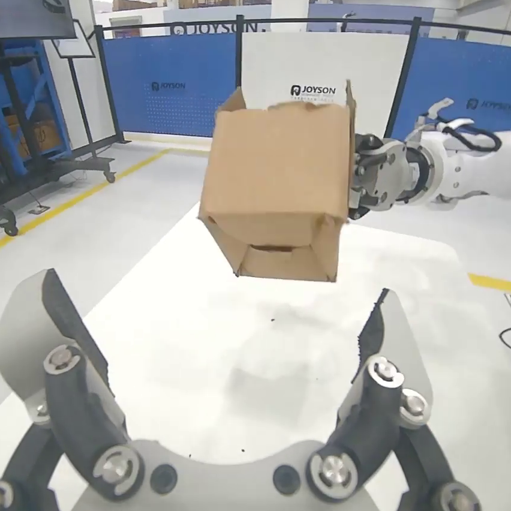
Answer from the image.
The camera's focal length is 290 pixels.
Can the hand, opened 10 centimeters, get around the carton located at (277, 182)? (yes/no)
yes
